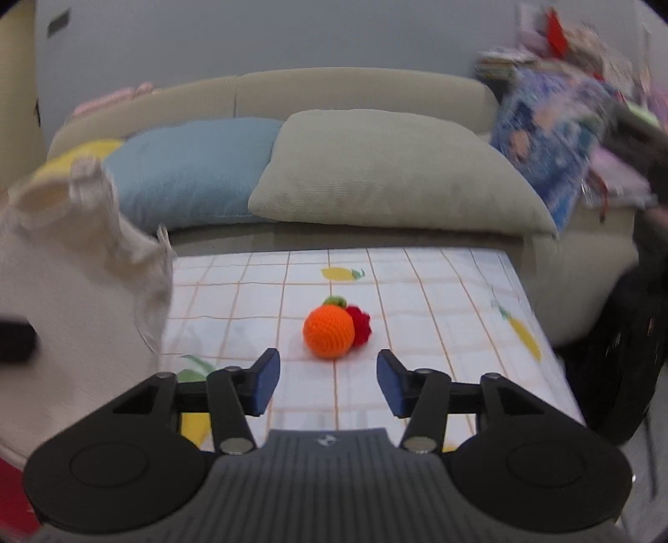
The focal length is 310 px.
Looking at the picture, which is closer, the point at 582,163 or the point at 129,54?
the point at 582,163

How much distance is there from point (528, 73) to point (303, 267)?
2.304 feet

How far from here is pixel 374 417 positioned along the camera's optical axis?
0.684ft

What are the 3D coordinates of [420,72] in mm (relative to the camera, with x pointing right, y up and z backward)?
(340, 777, -937)

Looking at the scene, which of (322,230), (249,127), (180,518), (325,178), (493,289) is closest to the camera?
(180,518)

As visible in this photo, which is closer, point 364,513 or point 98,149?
point 364,513

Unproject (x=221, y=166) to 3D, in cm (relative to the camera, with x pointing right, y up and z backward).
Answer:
(-16.0, 17.1, -42.5)

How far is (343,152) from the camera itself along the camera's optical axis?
1.332ft

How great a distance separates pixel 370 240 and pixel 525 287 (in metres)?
0.291

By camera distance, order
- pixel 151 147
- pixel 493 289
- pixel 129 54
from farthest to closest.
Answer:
pixel 129 54, pixel 151 147, pixel 493 289

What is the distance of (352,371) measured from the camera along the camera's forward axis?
243 mm

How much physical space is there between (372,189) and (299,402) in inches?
10.50

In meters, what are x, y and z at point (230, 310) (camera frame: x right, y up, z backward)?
(-0.098, -0.028, -0.301)

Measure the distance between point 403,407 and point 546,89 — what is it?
0.693 metres

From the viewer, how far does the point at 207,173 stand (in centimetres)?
41.3

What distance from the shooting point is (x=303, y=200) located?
37.8cm

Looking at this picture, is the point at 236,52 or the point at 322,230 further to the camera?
the point at 236,52

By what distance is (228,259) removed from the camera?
37.6cm

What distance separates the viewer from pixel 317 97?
921 mm

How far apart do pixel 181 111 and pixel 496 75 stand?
1181 mm

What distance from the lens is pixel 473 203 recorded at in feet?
1.234

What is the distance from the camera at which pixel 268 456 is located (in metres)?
0.052

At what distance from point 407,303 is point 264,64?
1155 millimetres
